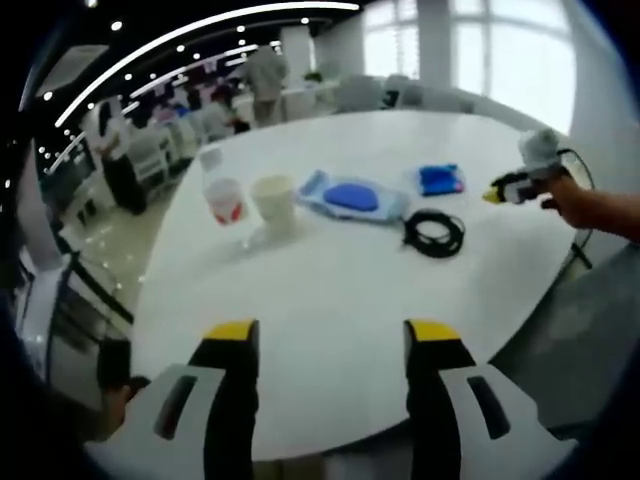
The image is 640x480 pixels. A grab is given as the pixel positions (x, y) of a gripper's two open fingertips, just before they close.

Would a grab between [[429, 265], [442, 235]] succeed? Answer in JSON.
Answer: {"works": true}

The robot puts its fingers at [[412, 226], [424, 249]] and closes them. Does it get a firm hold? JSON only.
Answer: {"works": false, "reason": "too_narrow"}

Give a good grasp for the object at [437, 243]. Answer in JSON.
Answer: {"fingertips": [[419, 258], [436, 234]]}

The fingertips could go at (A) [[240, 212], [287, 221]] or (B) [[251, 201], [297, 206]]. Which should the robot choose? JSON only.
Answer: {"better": "B", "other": "slips"}

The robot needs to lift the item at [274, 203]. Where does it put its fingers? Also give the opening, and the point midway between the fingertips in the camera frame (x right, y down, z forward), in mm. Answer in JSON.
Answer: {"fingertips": [[248, 207], [300, 193]], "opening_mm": 90, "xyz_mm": [-88, -59, 342]}

